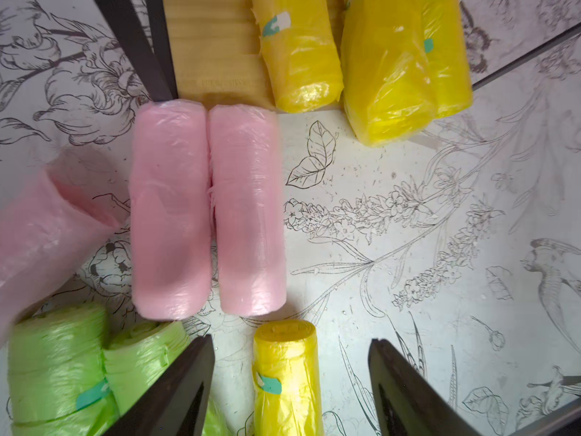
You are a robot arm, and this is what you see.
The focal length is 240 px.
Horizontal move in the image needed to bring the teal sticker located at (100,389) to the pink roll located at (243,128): right.
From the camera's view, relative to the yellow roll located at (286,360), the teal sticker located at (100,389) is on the left.
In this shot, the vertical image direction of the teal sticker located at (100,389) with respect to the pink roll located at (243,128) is down.
